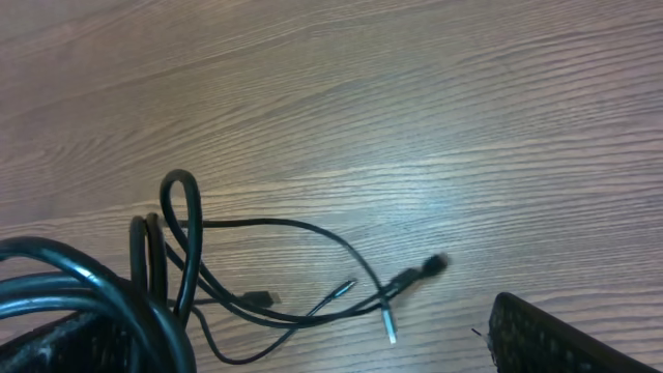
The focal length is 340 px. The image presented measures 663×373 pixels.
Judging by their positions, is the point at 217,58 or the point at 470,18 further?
the point at 217,58

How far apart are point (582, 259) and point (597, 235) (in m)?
0.029

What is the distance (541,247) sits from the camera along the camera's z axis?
0.349 meters

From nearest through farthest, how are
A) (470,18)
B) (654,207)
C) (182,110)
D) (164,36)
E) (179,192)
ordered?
(654,207)
(470,18)
(179,192)
(182,110)
(164,36)

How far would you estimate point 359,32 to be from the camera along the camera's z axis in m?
0.459

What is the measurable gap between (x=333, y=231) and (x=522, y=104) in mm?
266

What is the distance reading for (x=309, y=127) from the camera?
0.447 m

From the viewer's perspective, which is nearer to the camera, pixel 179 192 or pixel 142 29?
pixel 179 192

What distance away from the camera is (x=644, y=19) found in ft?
1.223

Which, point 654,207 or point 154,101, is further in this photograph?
point 154,101

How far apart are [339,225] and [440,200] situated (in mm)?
122

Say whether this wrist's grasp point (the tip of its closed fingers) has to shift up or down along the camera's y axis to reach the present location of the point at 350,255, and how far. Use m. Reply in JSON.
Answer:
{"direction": "down", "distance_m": 0.048}

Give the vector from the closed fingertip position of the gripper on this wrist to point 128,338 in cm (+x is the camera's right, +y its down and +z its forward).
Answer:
(-4.6, 0.1, -1.7)

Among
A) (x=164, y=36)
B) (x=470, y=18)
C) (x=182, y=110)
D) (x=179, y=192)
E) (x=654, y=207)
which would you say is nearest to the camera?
(x=654, y=207)

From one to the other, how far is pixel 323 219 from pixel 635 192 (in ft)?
1.078

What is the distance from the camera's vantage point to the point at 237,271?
1.405 ft

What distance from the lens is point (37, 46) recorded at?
63.1 centimetres

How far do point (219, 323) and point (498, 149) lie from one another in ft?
1.298

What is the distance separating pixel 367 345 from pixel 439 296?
96 millimetres

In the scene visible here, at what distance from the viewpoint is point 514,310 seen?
8.4cm

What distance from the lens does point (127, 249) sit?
0.478 metres

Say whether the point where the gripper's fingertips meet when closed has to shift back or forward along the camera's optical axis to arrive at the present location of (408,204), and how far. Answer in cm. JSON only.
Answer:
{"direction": "forward", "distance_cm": 29.8}

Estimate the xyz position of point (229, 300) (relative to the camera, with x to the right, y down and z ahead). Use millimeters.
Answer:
(-125, 146, 422)

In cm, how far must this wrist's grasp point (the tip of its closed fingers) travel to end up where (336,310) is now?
31.2

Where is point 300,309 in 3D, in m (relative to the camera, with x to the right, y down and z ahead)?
(-0.033, 0.147, 0.397)

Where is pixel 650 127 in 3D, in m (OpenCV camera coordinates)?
(0.335, -0.059, 0.348)

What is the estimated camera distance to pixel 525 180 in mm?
367
